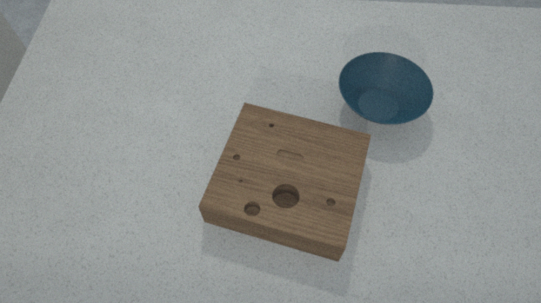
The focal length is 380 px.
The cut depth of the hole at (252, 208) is 0.012 meters.
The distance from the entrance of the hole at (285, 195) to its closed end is 0.022 meters.
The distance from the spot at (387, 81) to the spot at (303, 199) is 0.228 meters.
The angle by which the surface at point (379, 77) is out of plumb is 44 degrees.
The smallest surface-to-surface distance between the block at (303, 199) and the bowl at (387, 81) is 0.021 meters.
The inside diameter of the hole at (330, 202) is 0.009 meters.
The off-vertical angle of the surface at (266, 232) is 0 degrees.
